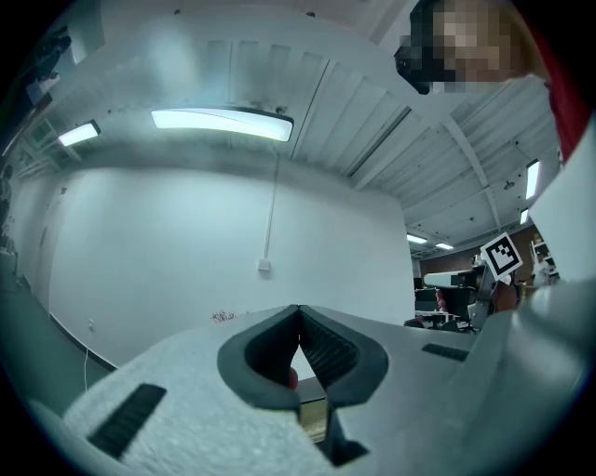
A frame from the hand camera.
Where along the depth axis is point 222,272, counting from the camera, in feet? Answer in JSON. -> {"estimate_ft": 3.3}
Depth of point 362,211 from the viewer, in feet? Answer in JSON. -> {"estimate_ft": 5.3}
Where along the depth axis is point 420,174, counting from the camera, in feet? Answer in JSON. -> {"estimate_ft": 4.9}
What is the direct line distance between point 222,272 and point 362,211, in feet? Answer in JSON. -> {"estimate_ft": 5.4}
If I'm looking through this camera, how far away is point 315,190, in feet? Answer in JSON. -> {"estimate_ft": 5.0}
